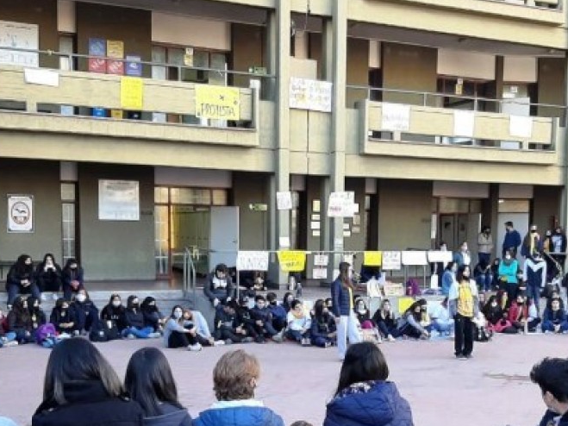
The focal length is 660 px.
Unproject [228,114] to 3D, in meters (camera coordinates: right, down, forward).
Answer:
(-1.38, -2.51, 17.21)

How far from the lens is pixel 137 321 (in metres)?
14.6

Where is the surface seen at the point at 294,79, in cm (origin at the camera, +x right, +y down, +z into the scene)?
(30, -355, 1790)

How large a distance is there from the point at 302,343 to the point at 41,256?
8.26m

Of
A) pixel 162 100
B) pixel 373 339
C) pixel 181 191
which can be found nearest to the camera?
pixel 373 339

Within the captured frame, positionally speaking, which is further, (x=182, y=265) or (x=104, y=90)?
(x=182, y=265)

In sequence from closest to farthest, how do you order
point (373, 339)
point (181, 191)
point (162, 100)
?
point (373, 339), point (162, 100), point (181, 191)

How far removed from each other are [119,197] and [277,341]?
7292 millimetres

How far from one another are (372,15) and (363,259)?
6.79 metres

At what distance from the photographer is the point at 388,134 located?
20.0 m

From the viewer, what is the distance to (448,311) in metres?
15.5

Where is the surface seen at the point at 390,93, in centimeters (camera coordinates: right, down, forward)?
(347, -388, 2148)

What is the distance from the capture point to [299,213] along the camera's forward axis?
21012 mm

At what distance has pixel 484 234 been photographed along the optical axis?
21.2m

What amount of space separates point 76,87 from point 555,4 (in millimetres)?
14355

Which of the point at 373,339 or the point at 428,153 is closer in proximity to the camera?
the point at 373,339

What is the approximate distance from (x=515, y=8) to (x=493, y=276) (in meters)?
8.00

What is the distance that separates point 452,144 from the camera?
19.4 m

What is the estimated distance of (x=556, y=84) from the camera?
2297cm

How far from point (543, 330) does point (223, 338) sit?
25.6 feet

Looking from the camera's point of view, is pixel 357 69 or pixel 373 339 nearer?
pixel 373 339

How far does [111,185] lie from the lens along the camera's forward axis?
62.6ft

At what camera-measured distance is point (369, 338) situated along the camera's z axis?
13.6 meters
